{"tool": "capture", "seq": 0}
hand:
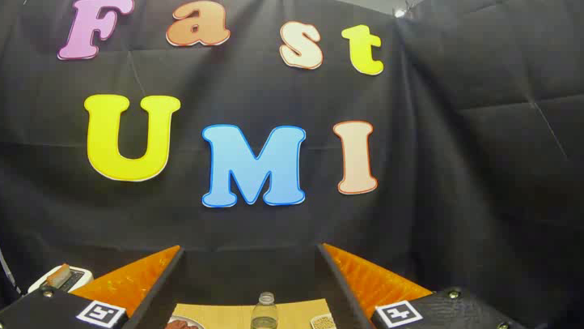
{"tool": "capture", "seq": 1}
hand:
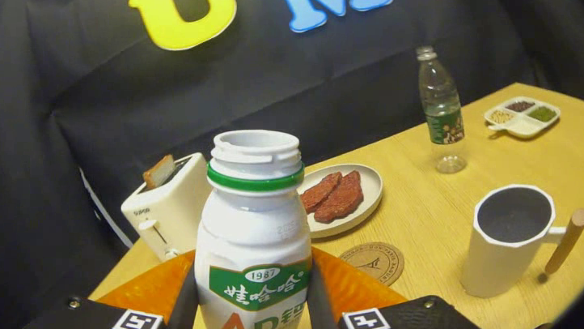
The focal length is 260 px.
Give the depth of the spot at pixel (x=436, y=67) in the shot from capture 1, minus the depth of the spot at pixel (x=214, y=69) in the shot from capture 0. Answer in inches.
-19.0 inches.
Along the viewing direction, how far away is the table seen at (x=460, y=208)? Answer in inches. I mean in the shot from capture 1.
12.4 inches.
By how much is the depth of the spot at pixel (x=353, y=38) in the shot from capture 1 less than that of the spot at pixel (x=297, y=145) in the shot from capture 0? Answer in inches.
9.9 inches.
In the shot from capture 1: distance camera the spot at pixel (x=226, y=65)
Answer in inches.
25.7 inches.
